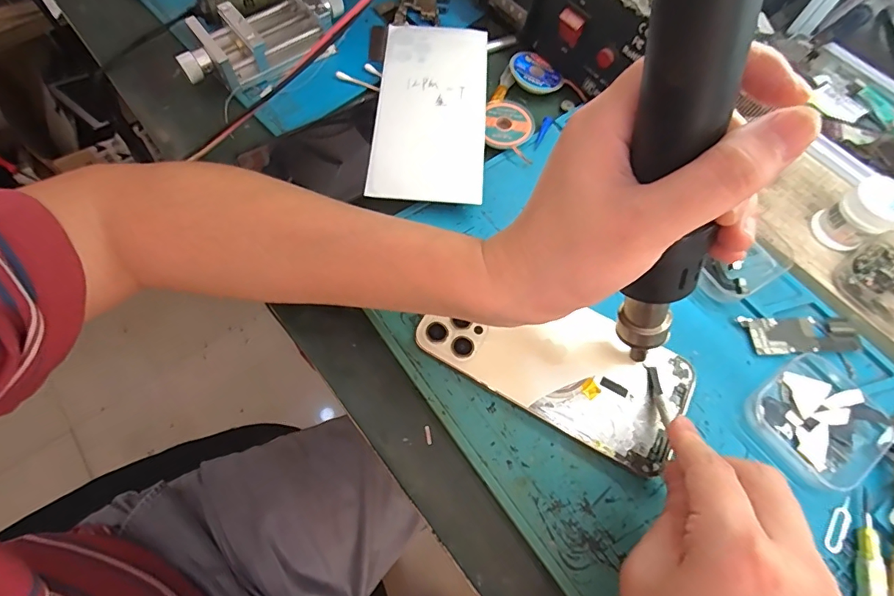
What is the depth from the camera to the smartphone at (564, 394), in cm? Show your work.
Opposite edges: (420, 319), (669, 458)
Actual size across the line of sight ≈ 17.4 cm
Size in pixels = √((669 − 420)² + (458 − 319)²) = 285 px
Focal length ≈ 460 px
Distance = focal length × actual size ÷ size in pixels = 460 × 17.4 ÷ 285 = 28.1 cm
